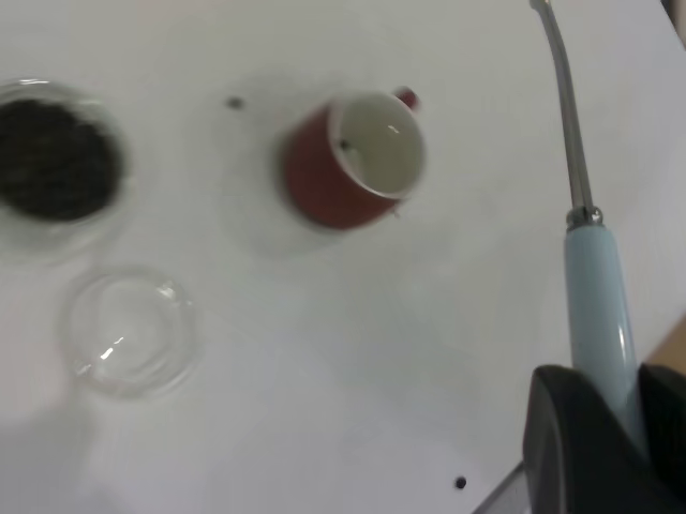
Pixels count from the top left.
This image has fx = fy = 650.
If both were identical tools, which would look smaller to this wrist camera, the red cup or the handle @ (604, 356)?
The red cup

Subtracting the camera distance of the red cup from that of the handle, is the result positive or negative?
Negative

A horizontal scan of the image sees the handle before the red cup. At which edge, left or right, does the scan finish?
Left

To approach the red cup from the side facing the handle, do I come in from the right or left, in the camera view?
Right

